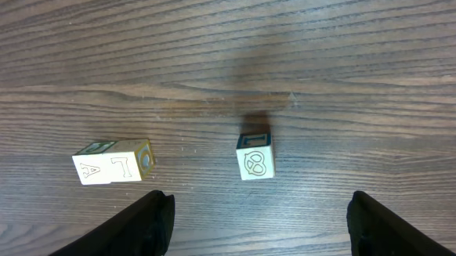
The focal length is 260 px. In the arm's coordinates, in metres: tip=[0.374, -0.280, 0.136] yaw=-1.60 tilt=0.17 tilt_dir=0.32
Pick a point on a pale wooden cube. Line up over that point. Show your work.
Pale wooden cube: pixel (255, 145)
Where the gripper would land: (259, 107)
Error right in the image ~ -0.002 m
Error up in the image ~ -0.026 m
Image right, in the arm's axes = (cos(yaw), sin(yaw)) = (cos(-1.60), sin(-1.60)) = (-0.029, -1.000)
Image up, in the arm's axes = (-sin(yaw), cos(yaw)) = (1.000, -0.029)
Move = error right * image right + error up * image up = -0.002 * (-0.029, -1.000) + (-0.026) * (1.000, -0.029) = (-0.026, 0.003) m
Goal = tip + move = (0.374, -0.280) + (-0.026, 0.003) = (0.348, -0.277) m
Distance to move = sqrt((-0.026)**2 + 0.003**2) = 0.026 m
Already lined up (within 0.02 m)? 0.026 >= 0.02, so no
